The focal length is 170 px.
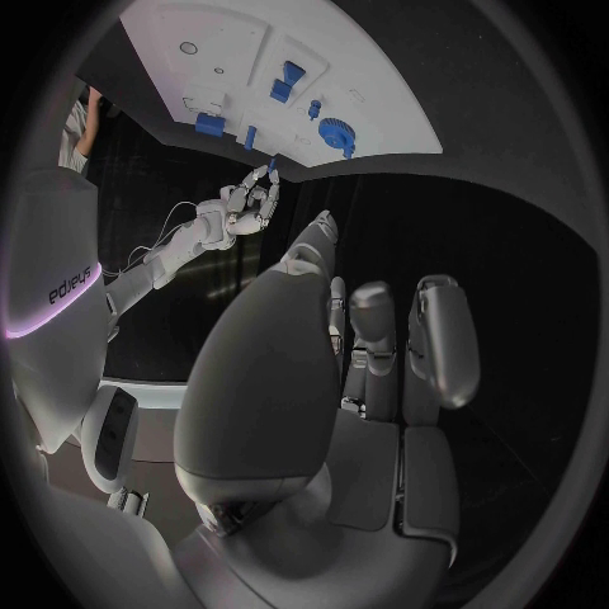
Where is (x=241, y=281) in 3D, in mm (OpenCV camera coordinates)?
(-547, -166, 1351)

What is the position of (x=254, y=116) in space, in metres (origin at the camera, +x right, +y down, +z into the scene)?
(-0.093, -0.263, 0.221)

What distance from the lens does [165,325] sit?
3.693 feet

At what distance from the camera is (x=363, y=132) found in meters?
0.204

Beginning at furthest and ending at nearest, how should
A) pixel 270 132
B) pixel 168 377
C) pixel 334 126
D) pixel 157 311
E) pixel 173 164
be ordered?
pixel 168 377, pixel 157 311, pixel 173 164, pixel 270 132, pixel 334 126

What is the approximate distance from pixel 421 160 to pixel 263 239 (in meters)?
1.240

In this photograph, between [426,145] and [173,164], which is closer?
[426,145]

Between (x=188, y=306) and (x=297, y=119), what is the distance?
1.363 m

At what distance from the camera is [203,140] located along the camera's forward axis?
38.5 centimetres

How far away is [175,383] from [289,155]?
1.843 metres

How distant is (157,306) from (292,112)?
1431 mm

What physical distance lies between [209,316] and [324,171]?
1282 millimetres

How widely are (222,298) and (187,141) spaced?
3.465 feet

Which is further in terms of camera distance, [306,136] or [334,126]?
[306,136]

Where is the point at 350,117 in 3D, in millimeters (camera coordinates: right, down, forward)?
(59, -209, 180)

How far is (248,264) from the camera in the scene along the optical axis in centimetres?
132.6

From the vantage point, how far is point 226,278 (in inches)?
50.12

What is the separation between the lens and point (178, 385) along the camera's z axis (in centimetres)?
135.6

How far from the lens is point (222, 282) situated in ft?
4.150

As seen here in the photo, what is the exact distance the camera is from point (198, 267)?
1.116 metres

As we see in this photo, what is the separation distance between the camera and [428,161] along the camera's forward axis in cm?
21.0

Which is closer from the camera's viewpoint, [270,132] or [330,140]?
[330,140]

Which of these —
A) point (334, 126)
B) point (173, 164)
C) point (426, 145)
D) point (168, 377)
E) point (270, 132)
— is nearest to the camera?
point (426, 145)
